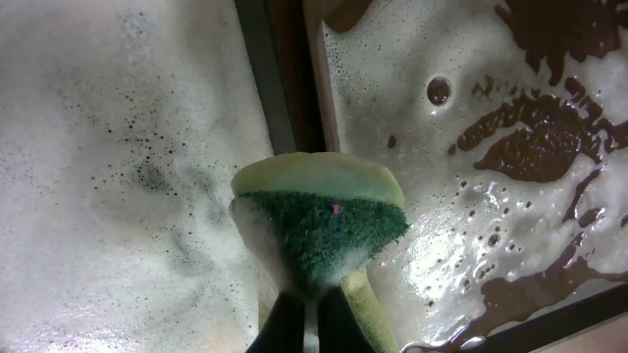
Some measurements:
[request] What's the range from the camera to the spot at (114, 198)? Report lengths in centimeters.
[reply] 15.3 cm
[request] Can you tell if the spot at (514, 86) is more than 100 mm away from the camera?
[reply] yes
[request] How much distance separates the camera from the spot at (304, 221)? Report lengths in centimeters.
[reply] 9.0 cm
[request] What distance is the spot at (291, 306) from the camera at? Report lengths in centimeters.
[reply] 7.3 cm
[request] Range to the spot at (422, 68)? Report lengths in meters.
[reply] 0.178 m
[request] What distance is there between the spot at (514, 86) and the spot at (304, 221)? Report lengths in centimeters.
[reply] 17.9 cm
